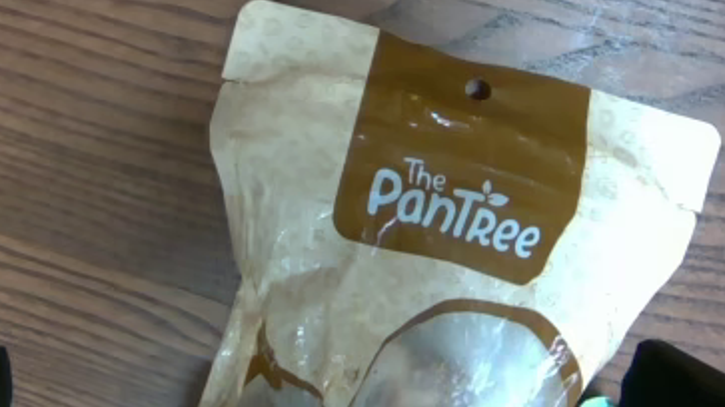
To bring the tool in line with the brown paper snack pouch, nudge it right.
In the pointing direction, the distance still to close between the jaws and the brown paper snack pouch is 8.8 centimeters.
